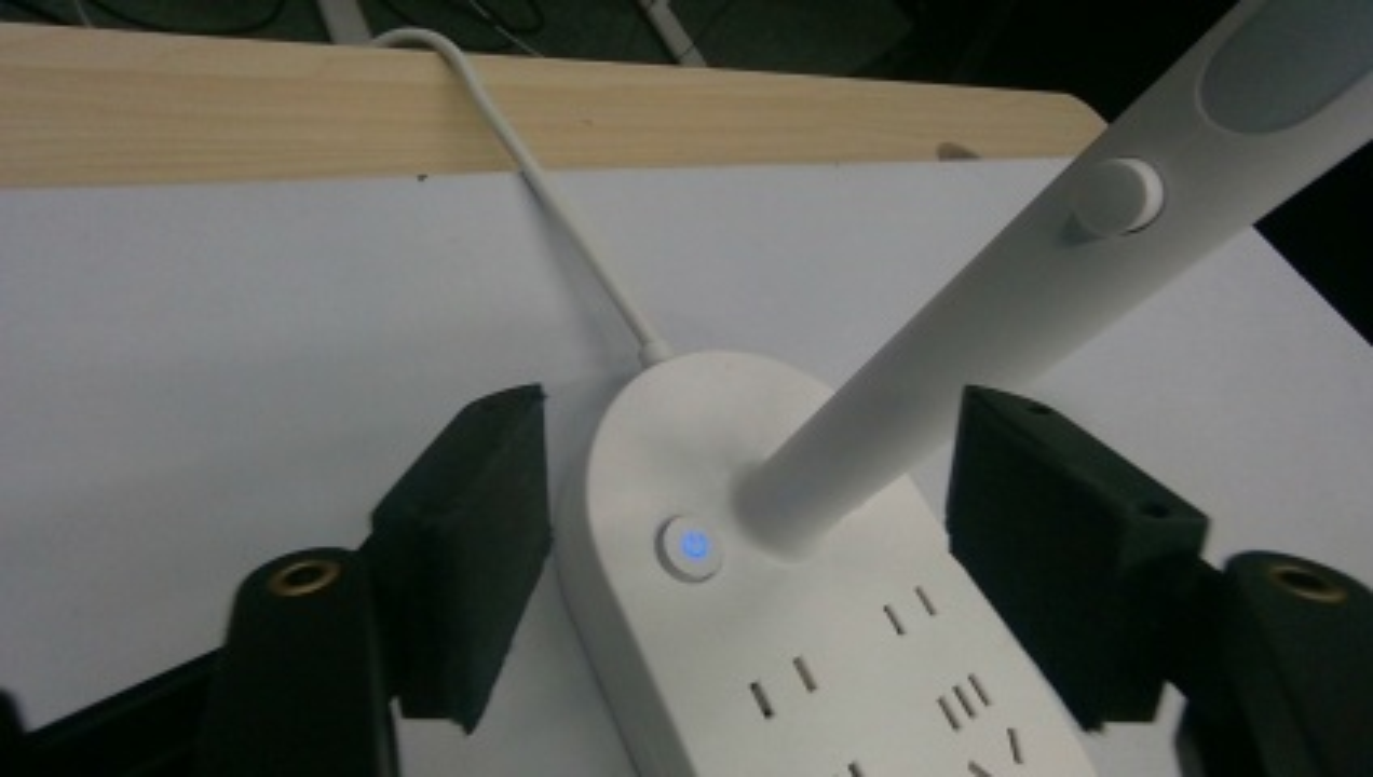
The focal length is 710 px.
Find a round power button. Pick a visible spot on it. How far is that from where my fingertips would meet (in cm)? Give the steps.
Where the fingertips would meet: at (746, 435), depth ≈ 11.4 cm
Round power button: at (688, 542), depth ≈ 16.2 cm
Ahead = object depth - fingertip depth = 16.2 - 11.4 = 4.8 cm
Right of the fingertips ≈ -0.9 cm
Down from the fingertips ≈ 2.8 cm
Straight-line distance = √(ahead² + right² + down²) = √(4.8² + (-0.9)² + 2.8²) = 5.6 cm
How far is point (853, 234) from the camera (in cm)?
31.5
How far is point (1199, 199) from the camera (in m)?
0.086
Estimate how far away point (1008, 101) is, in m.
0.532
